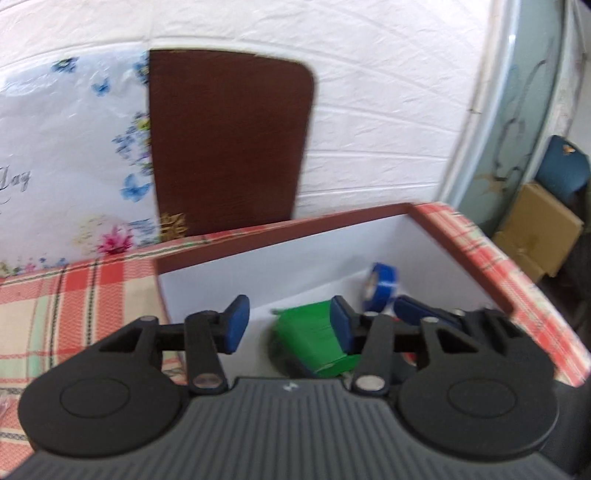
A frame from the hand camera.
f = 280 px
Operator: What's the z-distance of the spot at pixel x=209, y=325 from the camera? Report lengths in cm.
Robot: 9.6 cm.
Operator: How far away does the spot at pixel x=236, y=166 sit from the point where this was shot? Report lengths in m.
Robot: 0.341 m.
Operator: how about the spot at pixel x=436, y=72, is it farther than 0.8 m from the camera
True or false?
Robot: False.
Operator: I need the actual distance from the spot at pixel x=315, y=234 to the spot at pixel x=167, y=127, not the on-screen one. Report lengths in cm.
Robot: 19.8 cm.
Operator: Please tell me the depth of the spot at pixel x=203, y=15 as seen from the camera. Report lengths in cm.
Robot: 21.9 cm.
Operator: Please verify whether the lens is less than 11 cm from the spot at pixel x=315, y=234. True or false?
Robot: False.
